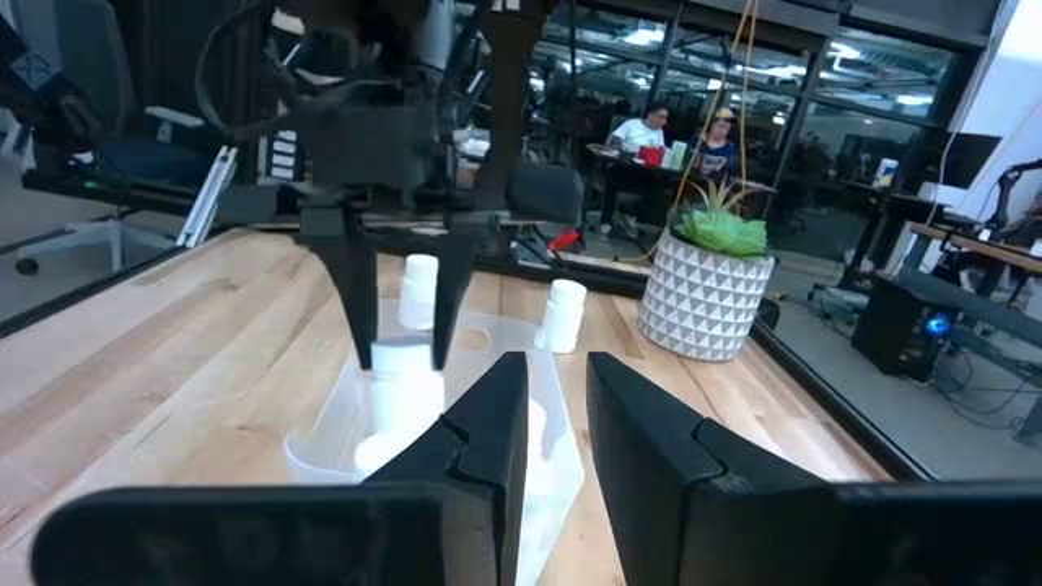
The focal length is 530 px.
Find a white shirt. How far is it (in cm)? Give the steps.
Pixel: (639, 137)
Opposite edges: (618, 139), (660, 129)
Apparent size = √((660 − 618)² + (139 − 129)²) = 43 px
True size ≈ 27.6 cm
Distance from the camera = focal length × true size ÷ apparent size = 530 × 27.6 ÷ 43 = 340.2 cm
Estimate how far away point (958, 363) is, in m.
3.154
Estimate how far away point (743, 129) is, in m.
3.657
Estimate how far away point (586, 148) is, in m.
3.516
